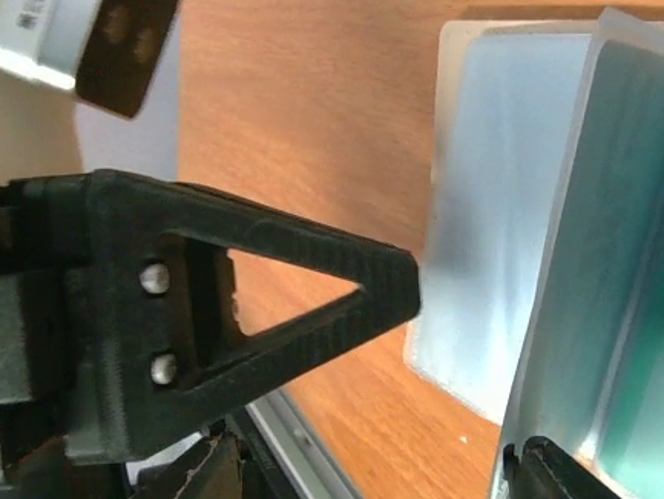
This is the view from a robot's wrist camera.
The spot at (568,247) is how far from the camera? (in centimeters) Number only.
9.5

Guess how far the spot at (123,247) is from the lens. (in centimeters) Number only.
13.6

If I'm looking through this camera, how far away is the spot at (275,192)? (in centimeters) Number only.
32.1

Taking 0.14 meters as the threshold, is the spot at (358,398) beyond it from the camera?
yes

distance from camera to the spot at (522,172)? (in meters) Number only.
0.155

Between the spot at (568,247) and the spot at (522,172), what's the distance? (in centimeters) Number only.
6.5

